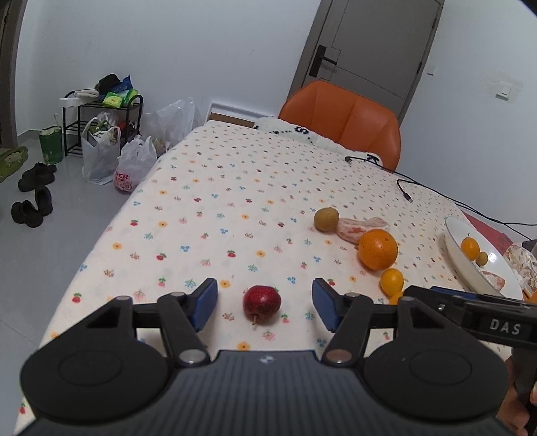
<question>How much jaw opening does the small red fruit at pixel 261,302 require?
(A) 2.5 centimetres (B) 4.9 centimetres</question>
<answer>A</answer>
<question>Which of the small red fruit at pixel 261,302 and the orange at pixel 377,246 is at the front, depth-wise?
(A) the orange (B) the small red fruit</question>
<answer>B</answer>
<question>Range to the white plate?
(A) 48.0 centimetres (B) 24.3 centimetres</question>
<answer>B</answer>
